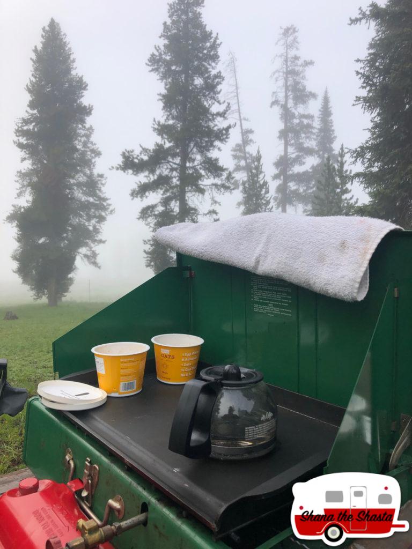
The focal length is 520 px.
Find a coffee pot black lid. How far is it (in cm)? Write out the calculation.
Pixel: (232, 375)
Endpoints: (200, 372), (262, 378)
Span in pixels = √((262 − 200)² + (378 − 372)²) = 62 px
Physical span ≈ 8.4 cm
Depth = focal length × physical span / span in pixels = 520 × 8.4 / 62 = 70.5 cm
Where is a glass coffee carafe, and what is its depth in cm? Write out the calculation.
Pixel: (225, 415)
Endpoints: (170, 433), (273, 399)
Span in pixels = √((273 − 170)² + (433 − 399)²) = 108 px
Physical span ≈ 14.0 cm
Depth = focal length × physical span / span in pixels = 520 × 14.0 / 108 = 67.4 cm
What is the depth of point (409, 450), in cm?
70.2
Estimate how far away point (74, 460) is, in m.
0.805
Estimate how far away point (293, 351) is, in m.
0.880
